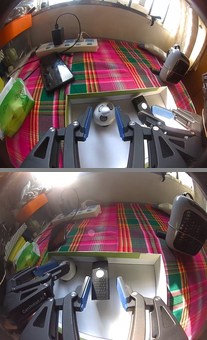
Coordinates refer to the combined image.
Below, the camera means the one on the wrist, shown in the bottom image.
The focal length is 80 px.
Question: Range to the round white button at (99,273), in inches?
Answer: 4.8 in

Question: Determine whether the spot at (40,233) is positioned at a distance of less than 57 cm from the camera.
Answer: Yes

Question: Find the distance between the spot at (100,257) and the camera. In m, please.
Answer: 0.140 m

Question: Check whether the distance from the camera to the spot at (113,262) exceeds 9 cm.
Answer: Yes

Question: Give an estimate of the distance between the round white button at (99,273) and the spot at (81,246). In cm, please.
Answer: 10.3 cm

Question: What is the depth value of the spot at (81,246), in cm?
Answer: 19.5 cm

